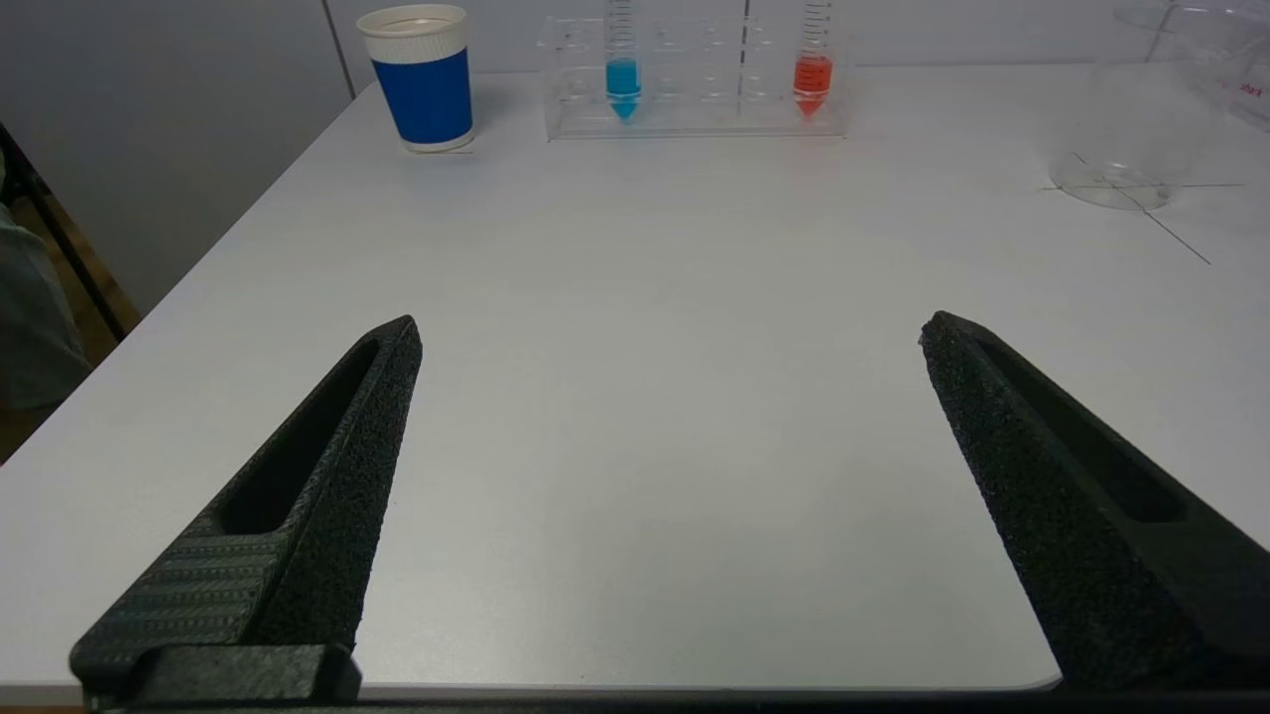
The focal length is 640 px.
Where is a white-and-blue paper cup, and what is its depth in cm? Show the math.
Position in the image: (417, 33)
Edge pixels: (380, 81), (468, 75)
Size in the image = sqrt((468 - 380)^2 + (81 - 75)^2) = 88 px
True size: about 6.3 cm
Distance = focal length * true size / size in the image = 640 * 6.3 / 88 = 45.8 cm
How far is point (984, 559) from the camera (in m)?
0.23
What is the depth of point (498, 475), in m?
0.26
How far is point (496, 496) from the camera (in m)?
0.26
